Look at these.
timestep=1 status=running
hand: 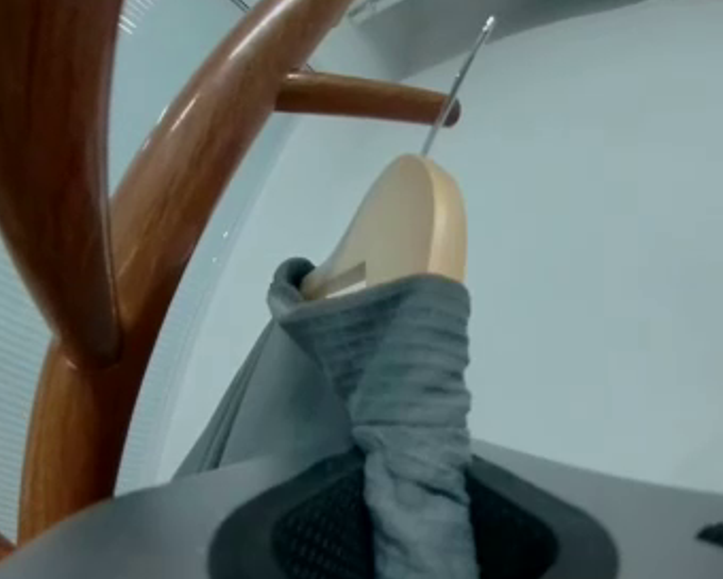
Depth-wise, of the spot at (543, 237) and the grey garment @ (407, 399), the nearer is the grey garment @ (407, 399).
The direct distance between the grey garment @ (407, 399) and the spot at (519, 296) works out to 0.582 m.
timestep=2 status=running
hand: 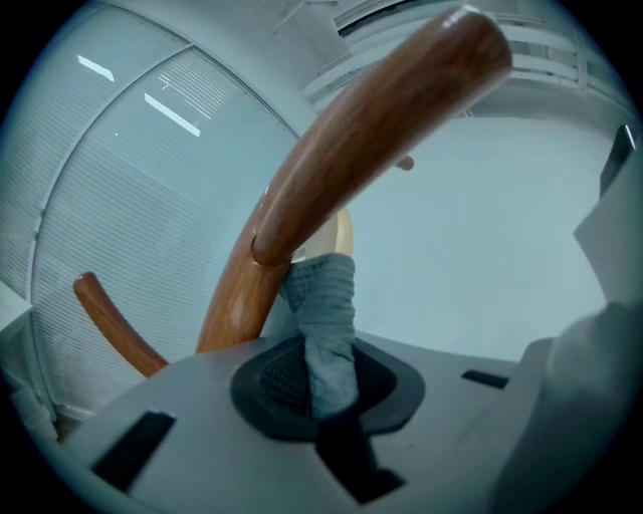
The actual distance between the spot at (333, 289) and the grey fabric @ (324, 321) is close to 0.020 m.
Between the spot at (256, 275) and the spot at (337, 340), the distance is 0.066 m.
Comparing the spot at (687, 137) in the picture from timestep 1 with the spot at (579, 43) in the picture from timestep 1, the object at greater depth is the spot at (579, 43) in the picture from timestep 1.
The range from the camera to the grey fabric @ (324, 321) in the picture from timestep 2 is 0.086 m.
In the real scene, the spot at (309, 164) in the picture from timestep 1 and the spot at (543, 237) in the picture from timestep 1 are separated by 0.979 m, point to point.
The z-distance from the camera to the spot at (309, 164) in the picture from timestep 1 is 1.261 m.
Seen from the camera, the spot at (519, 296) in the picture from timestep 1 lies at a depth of 0.584 m.
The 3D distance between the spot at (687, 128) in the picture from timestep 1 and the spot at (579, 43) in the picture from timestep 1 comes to 0.475 m.
